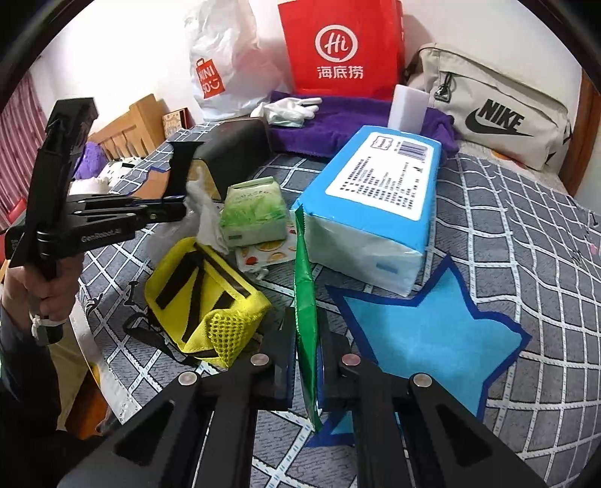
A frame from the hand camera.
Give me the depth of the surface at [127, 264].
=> 21 cm
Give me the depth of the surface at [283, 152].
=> 30 cm
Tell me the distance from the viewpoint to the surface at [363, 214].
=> 13 cm
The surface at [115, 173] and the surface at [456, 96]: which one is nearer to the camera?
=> The surface at [456, 96]
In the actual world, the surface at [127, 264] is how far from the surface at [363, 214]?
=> 26 cm
